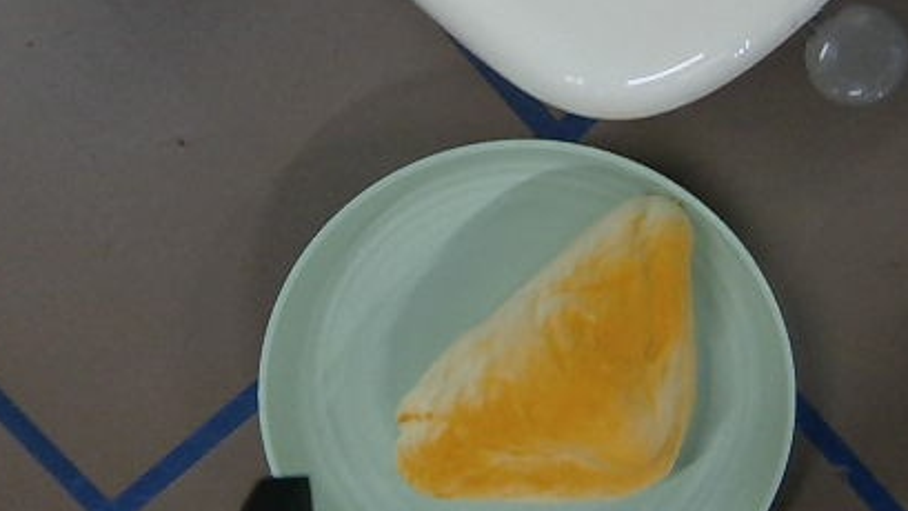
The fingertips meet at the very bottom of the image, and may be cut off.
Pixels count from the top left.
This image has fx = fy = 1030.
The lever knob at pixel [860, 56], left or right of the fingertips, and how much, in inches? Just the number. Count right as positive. 4.1
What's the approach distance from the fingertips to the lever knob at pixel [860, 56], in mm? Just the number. 229
